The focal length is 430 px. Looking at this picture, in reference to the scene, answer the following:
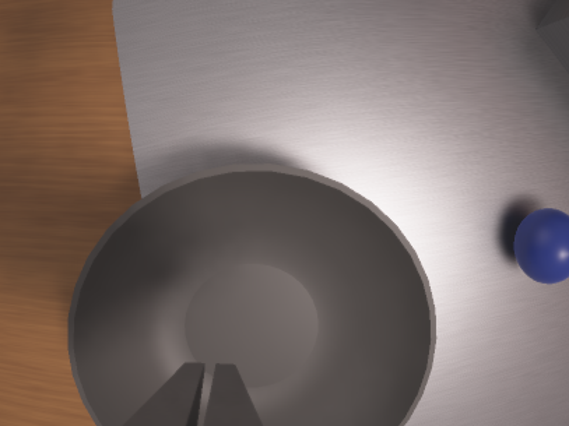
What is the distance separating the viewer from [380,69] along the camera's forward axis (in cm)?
21.7

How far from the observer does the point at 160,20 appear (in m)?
0.20

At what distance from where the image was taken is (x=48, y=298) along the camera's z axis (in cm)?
21.3

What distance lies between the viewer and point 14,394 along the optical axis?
0.22m

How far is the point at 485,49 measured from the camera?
8.75 inches

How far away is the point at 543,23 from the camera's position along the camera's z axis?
220 mm

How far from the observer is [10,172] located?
0.20 meters

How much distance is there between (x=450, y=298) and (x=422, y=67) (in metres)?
0.13

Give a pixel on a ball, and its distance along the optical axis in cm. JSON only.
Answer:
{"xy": [548, 246], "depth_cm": 19.9}

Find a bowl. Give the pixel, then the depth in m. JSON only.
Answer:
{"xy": [260, 307], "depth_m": 0.220}

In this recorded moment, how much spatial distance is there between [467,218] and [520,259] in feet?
0.13

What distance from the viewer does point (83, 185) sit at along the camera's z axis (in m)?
0.21

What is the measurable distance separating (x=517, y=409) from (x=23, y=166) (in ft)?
1.16

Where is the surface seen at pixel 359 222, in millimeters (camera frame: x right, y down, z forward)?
(34, 4, 191)

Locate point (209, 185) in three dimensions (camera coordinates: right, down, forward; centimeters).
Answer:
(-3.1, -1.2, 17.8)
